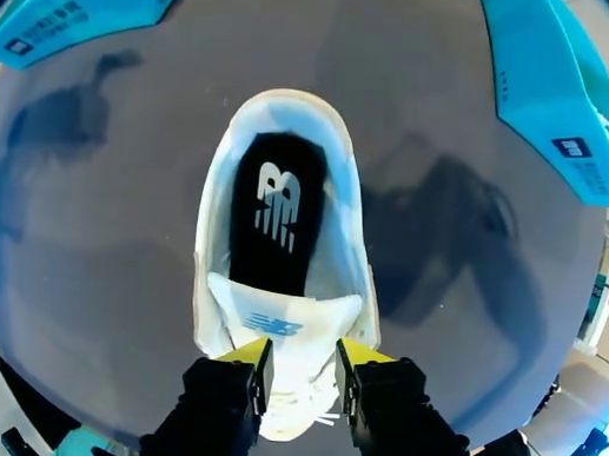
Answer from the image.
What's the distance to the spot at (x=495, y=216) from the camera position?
23.3 cm
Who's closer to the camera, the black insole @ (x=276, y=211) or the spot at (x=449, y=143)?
the black insole @ (x=276, y=211)
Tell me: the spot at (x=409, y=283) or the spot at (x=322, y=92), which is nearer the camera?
the spot at (x=322, y=92)
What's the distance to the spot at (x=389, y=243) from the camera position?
22.1 cm
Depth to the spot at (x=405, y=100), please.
20.6 cm
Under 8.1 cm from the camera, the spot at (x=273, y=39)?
no
